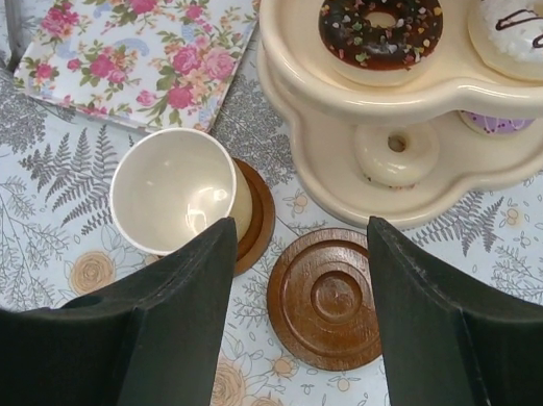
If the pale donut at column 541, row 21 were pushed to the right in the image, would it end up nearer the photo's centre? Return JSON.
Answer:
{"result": "no"}
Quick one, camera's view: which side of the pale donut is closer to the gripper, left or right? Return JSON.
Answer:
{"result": "left"}
